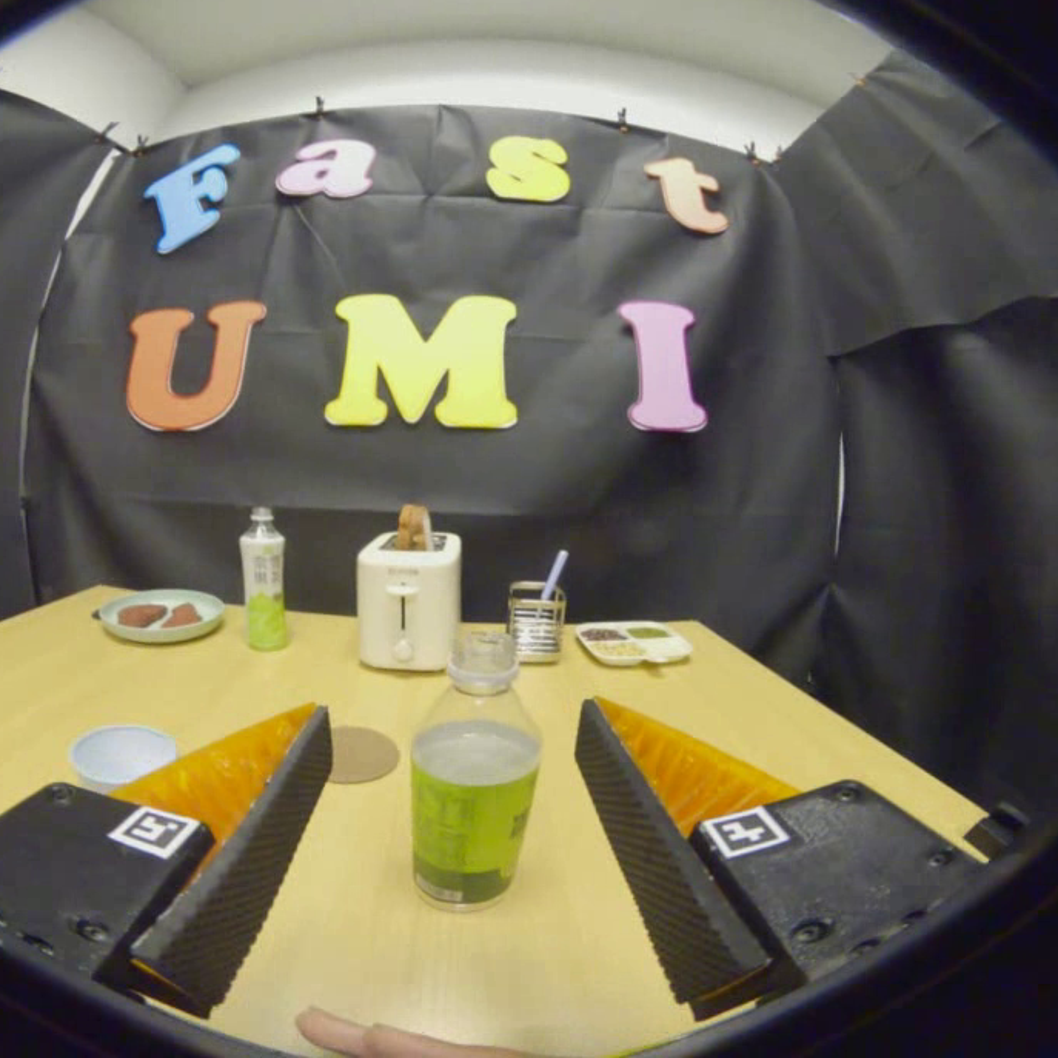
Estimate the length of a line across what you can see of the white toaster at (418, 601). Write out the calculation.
Actual size ≈ 12.4 cm
Opposite edges: (358, 601), (459, 601)
Apparent size = 459 − 358 = 101 px
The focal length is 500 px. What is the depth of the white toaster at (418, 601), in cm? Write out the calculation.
Distance from the camera = focal length × actual size / apparent size = 500 × 12.4 / 101 = 61.4 cm
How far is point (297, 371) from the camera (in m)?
0.865
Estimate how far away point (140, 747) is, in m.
0.228
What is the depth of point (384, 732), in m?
0.435
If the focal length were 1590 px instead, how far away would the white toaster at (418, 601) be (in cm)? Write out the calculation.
Distance from the camera = focal length × actual size / apparent size = 1590 × 12.4 / 101 = 195.2 cm
